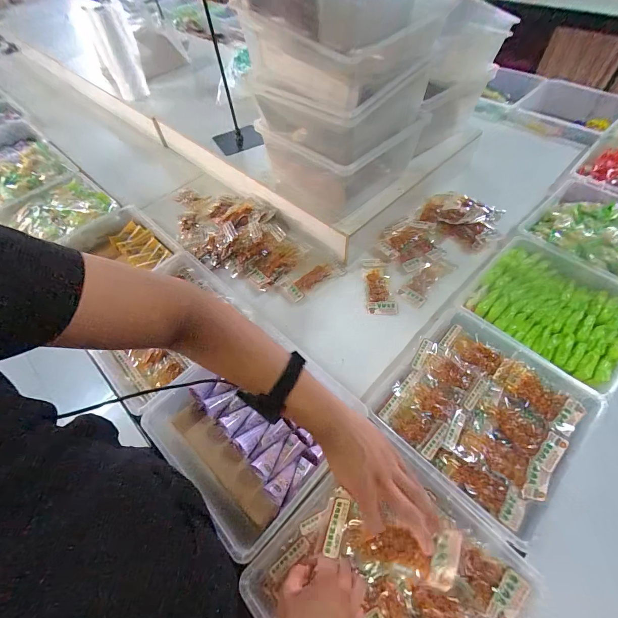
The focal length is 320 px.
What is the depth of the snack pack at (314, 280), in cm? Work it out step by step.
Endpoints: (284, 296), (338, 262)
Physical span ≈ 15.5 cm
Apparent span = √((338 − 284)² + (296 − 262)²) = 64 px
Depth = focal length × physical span / apparent span = 320 × 15.5 / 64 = 77.5 cm
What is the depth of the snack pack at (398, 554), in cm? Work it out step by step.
Endpoints: (345, 544), (460, 558)
Physical span ≈ 13.9 cm
Apparent span = √((460 − 345)² + (558 − 544)²) = 116 px
Depth = focal length × physical span / apparent span = 320 × 13.9 / 116 = 38.3 cm
